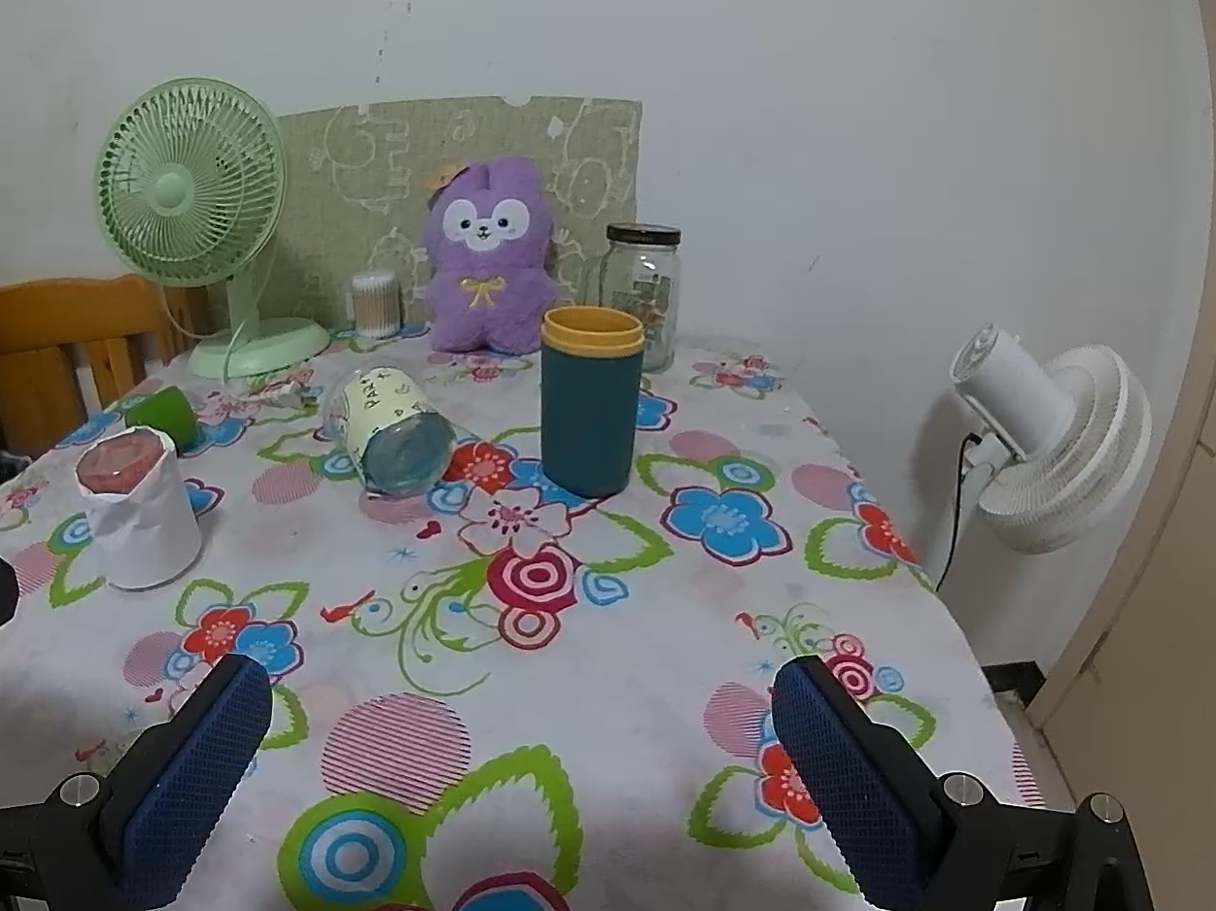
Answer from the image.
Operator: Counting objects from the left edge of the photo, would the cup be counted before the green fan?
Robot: no
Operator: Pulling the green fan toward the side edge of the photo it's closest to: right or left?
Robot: left
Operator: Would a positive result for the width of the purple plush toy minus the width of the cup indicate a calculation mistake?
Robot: no
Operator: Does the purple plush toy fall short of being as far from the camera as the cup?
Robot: no
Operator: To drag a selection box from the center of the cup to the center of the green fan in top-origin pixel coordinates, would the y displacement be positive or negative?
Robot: negative
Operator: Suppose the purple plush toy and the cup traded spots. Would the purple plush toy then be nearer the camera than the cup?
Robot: yes
